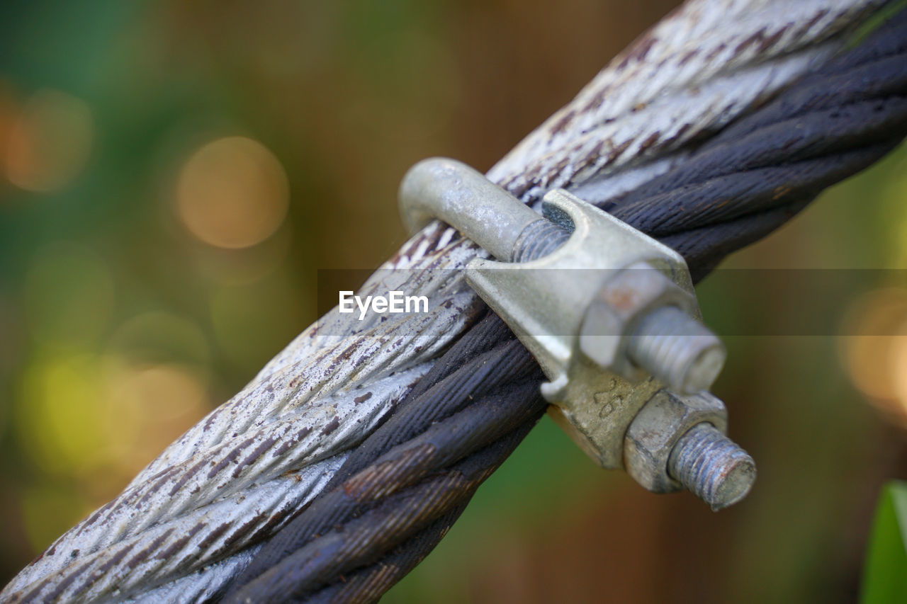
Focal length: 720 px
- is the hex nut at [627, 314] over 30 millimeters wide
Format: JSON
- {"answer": false}
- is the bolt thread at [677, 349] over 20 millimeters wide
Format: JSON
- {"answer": false}
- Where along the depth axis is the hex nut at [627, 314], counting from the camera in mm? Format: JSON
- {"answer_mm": 99}
